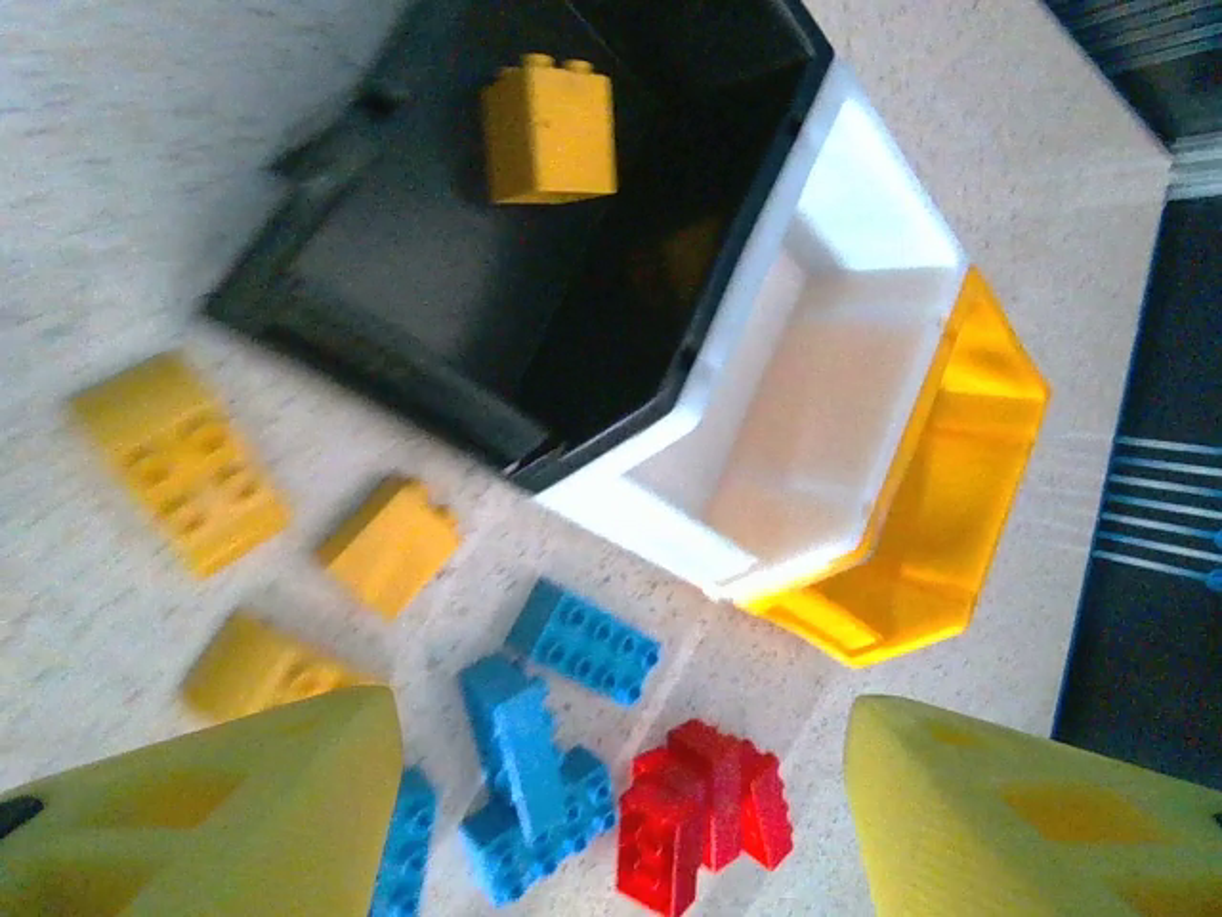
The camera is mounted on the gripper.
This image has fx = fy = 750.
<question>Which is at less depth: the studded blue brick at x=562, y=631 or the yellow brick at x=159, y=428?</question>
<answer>The yellow brick is in front.</answer>
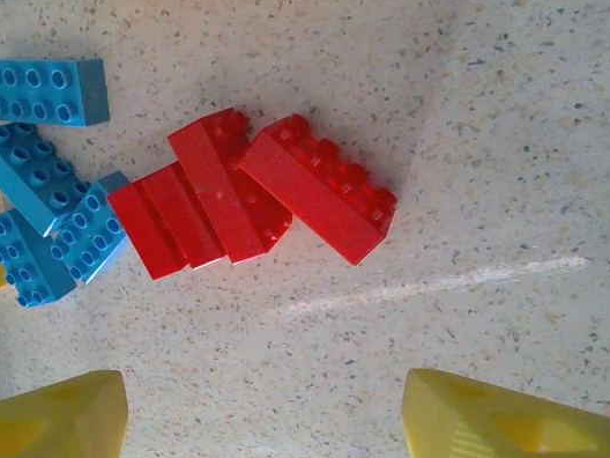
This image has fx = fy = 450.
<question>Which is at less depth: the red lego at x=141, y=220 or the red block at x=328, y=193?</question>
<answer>The red block is in front.</answer>
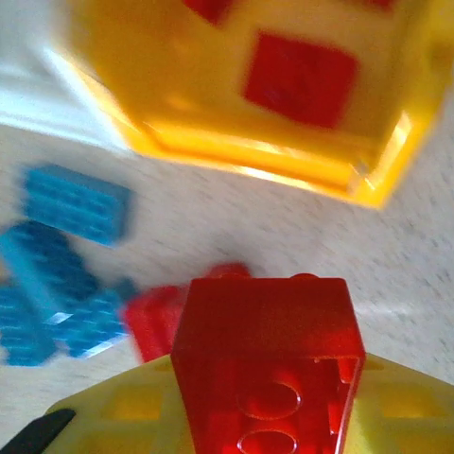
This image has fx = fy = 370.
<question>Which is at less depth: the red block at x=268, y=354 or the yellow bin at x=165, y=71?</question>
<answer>The red block is in front.</answer>
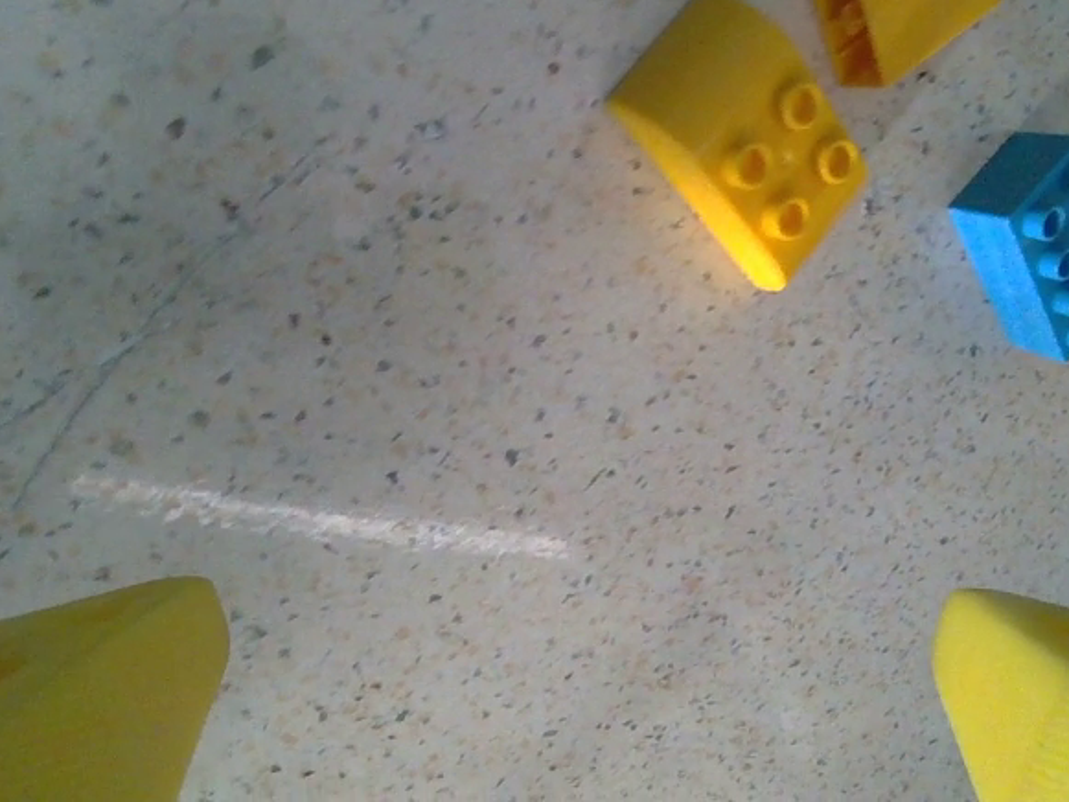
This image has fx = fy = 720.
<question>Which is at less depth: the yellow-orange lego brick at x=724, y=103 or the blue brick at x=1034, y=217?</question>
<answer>The yellow-orange lego brick is in front.</answer>
